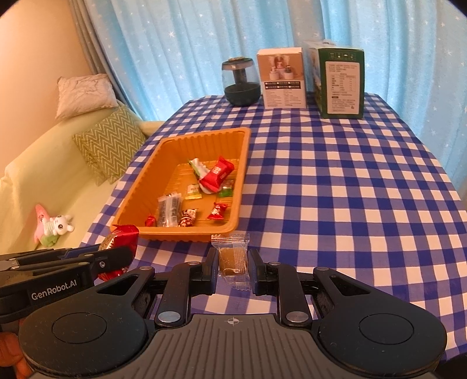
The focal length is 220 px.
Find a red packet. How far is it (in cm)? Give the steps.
Location: (213, 180)
Opposite edges: (207, 188), (226, 160)
Size in pixels = sqrt((226 - 207)^2 + (188 - 160)^2) = 34 px
Physical size ≈ 6.5 cm
Distance from the camera = focal length * physical size / size in pixels = 220 * 6.5 / 34 = 42.1 cm
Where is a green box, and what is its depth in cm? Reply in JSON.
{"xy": [338, 67], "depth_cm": 42.5}
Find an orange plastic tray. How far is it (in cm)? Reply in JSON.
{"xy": [167, 173], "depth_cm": 47.6}
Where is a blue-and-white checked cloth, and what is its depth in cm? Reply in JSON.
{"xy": [355, 198], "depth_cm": 34.0}
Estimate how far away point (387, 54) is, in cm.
50.4
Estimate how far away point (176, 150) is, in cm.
49.4
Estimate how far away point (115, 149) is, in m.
1.15
